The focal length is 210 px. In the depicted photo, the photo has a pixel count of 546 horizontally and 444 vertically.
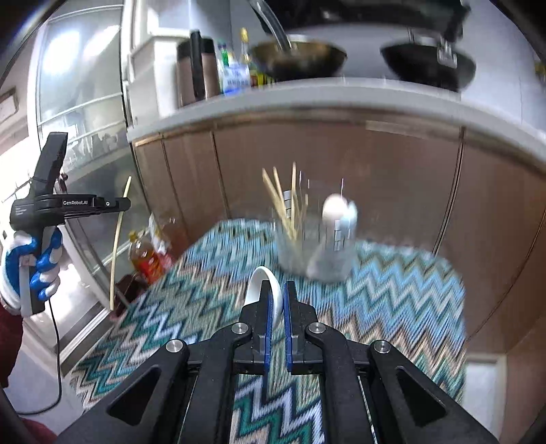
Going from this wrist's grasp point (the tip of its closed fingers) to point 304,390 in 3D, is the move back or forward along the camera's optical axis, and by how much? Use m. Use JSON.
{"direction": "forward", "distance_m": 0.080}

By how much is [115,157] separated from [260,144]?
90.6 cm

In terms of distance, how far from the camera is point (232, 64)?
579mm

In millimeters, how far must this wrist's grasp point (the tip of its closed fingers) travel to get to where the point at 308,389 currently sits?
185

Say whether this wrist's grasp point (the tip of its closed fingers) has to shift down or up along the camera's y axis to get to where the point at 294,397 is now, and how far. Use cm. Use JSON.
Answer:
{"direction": "down", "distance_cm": 16.9}

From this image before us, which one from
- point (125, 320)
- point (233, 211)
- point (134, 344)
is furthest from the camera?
point (233, 211)

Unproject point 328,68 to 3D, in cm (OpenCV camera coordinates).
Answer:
(15.5, -50.3, 48.5)

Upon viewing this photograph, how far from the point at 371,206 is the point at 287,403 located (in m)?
0.379

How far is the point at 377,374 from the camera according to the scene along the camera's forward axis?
0.052 m

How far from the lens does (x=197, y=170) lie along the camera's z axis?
1.930 feet

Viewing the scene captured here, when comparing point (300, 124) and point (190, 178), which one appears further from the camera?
point (190, 178)

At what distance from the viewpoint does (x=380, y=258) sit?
15.33 inches

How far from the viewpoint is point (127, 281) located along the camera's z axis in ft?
2.988

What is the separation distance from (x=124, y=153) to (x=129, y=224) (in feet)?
1.316

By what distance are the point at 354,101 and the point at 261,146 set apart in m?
0.228

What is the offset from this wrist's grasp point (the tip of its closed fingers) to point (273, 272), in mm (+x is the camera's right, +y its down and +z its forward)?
(-9, 40, 274)

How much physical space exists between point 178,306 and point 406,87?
1.835 ft

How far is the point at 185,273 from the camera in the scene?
41.4cm

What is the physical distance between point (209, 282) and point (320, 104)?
1.324 feet

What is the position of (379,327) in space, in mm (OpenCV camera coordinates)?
(153, 143, 269)

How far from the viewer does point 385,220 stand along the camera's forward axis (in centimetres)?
40.0

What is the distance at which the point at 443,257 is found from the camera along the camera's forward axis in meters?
0.364

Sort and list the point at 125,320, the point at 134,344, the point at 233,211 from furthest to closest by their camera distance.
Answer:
the point at 233,211 > the point at 125,320 > the point at 134,344

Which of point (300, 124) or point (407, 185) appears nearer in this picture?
point (407, 185)

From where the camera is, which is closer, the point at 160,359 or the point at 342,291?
the point at 160,359

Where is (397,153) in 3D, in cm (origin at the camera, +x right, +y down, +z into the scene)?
(21.7, -14.4, 31.8)

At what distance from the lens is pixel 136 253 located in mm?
874
